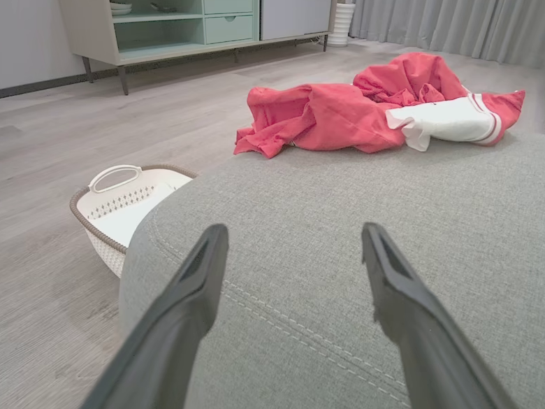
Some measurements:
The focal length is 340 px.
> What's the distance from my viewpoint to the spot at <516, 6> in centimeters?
285.3 cm
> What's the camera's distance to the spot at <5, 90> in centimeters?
161.4 cm
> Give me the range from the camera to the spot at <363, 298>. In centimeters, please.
21.8 cm
